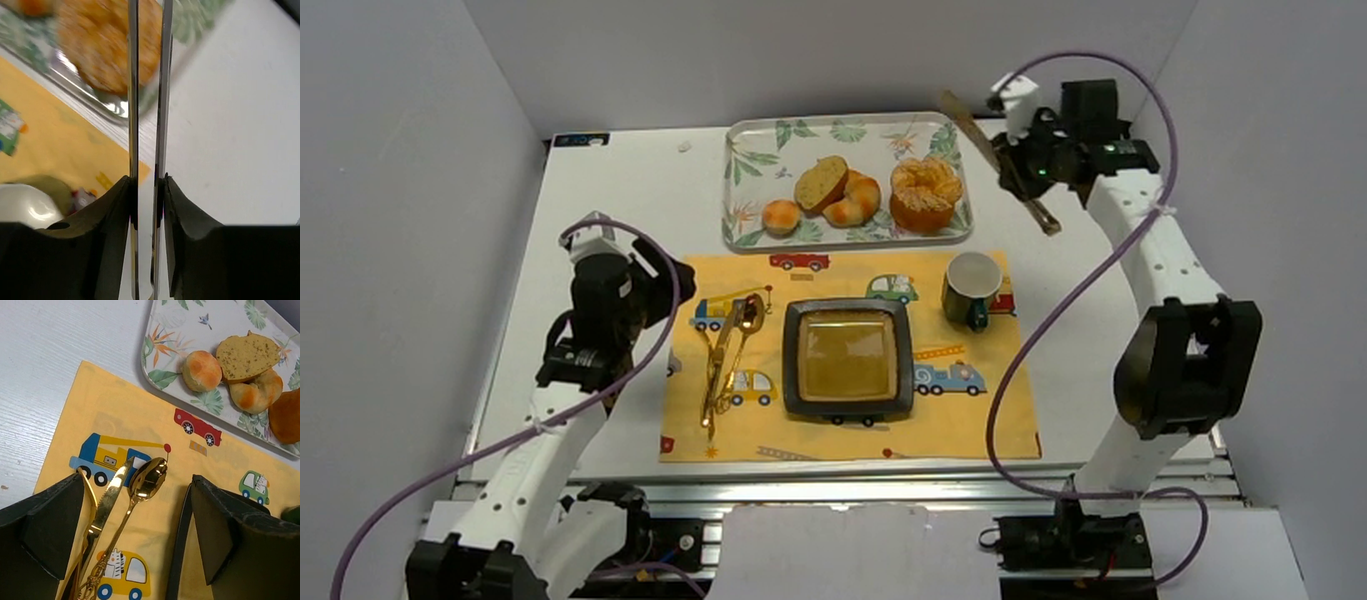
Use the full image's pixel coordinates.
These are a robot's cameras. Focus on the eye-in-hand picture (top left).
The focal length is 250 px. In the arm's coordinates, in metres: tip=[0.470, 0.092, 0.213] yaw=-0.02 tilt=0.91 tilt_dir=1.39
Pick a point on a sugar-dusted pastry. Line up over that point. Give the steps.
Sugar-dusted pastry: pixel (107, 44)
Spot straight below the gripper: (125, 166)
Gap right in the picture ~ -0.025 m
Gap up in the picture ~ 0.134 m
Picture right, in the arm's axes = (cos(yaw), sin(yaw)) = (cos(-0.02), sin(-0.02)) = (1.000, -0.020)
Picture up, in the arm's axes = (-sin(yaw), cos(yaw)) = (0.020, 1.000)
Move = gap right * picture right + gap up * picture up = -0.025 * (1.000, -0.020) + 0.134 * (0.020, 1.000) = (-0.022, 0.135) m
New position = tip + move = (0.470, 0.092) + (-0.022, 0.135) = (0.448, 0.227) m
Distance to move = sqrt((-0.022)**2 + 0.135**2) = 0.137 m
Lined up to begin with (within 0.02 m)? 0.137 >= 0.02, so no
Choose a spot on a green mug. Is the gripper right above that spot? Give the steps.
Green mug: pixel (14, 200)
Spot straight below the gripper: (125, 166)
Gap right in the picture ~ -0.106 m
Gap up in the picture ~ -0.024 m
Picture right, in the arm's axes = (cos(yaw), sin(yaw)) = (cos(-0.02), sin(-0.02)) = (1.000, -0.020)
Picture up, in the arm's axes = (-sin(yaw), cos(yaw)) = (0.020, 1.000)
Move = gap right * picture right + gap up * picture up = -0.106 * (1.000, -0.020) + (-0.024) * (0.020, 1.000) = (-0.106, -0.022) m
New position = tip + move = (0.470, 0.092) + (-0.106, -0.022) = (0.364, 0.070) m
Distance to move = sqrt((-0.106)**2 + (-0.022)**2) = 0.108 m
Lined up (within 0.02 m)? 0.108 >= 0.02, so no
